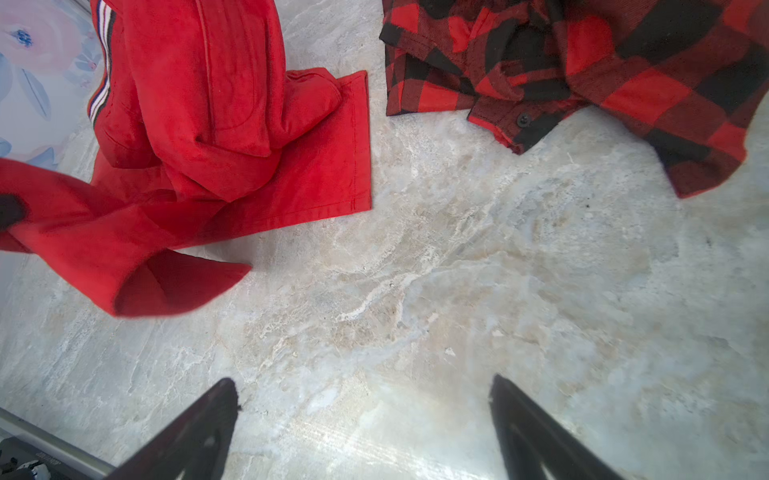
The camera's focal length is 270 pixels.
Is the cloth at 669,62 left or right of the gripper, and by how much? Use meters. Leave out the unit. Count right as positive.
+0.214

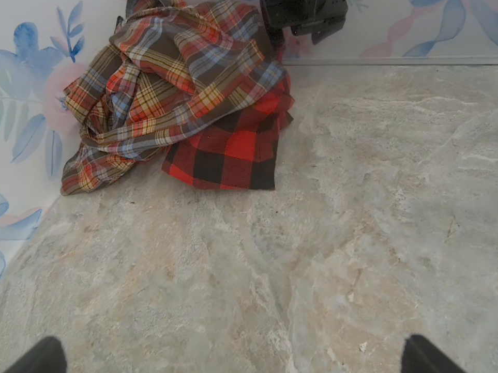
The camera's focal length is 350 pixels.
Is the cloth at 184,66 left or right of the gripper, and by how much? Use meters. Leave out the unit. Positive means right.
-0.059

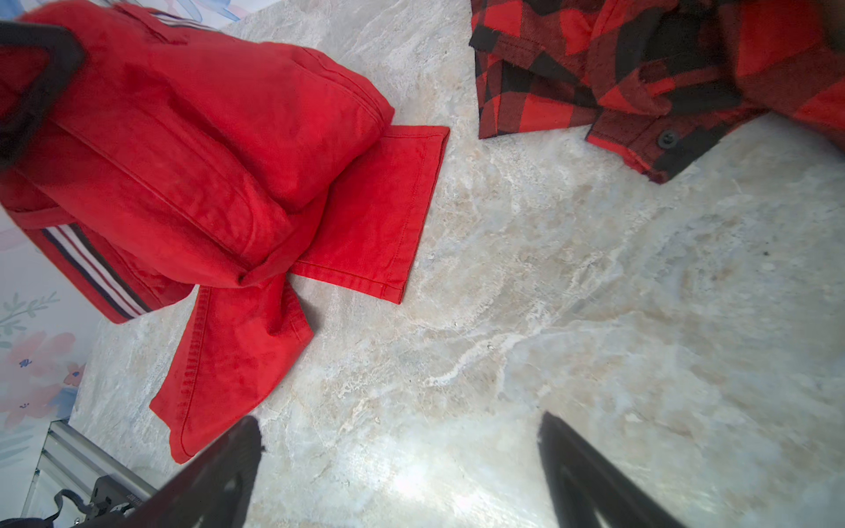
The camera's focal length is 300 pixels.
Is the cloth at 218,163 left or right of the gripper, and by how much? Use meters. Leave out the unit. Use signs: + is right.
-0.132

